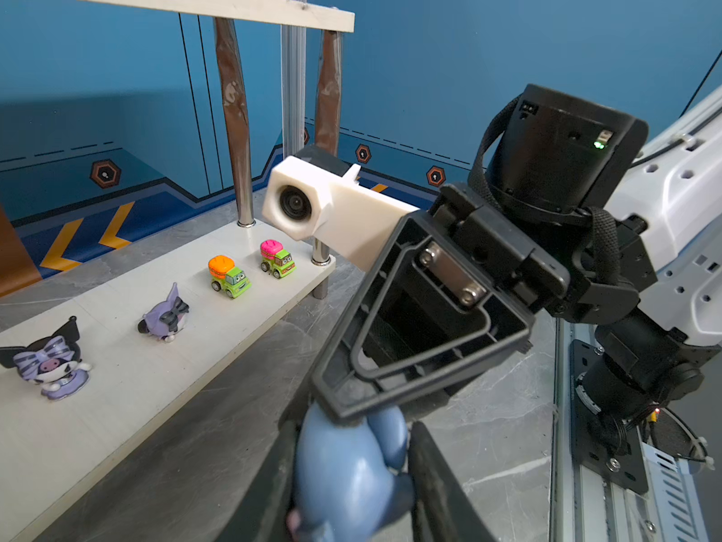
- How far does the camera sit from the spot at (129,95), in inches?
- 19.4 in
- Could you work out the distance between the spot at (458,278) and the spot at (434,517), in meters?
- 0.074 m
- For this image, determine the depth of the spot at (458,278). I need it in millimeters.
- 119 mm
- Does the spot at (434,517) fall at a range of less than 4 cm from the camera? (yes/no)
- no
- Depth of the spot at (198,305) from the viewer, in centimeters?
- 36.7 cm
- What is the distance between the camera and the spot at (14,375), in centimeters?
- 27.3 cm
